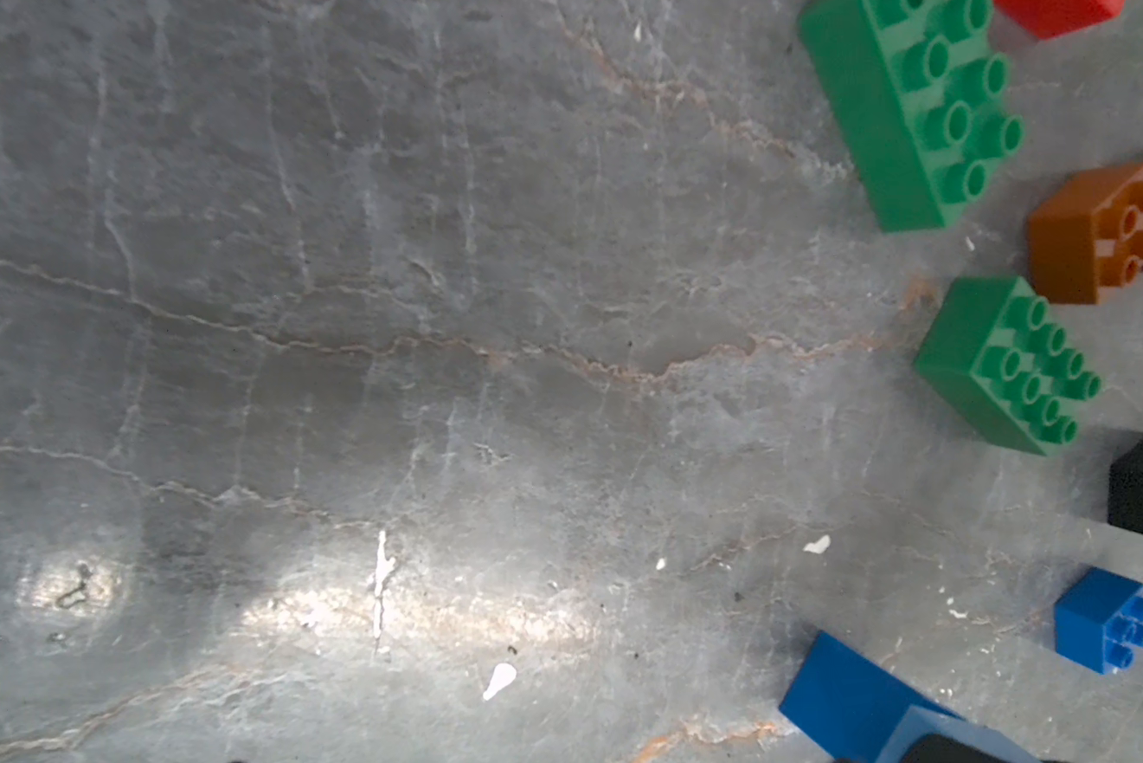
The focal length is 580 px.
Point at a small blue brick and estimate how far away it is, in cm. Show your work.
Pixel: (1101, 615)
Edge pixels: (1084, 665), (1126, 578)
Span in the image = sqrt((1126 - 1084)^2 + (665 - 578)^2) = 97 px
Real span ≈ 4.2 cm
Depth = focal length * real span / span in the image = 580 * 4.2 / 97 = 25.1 cm
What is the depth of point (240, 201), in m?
0.11
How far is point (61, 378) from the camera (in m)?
0.10
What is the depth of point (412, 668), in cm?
14.6
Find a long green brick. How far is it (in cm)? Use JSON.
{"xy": [894, 30], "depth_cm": 13.4}
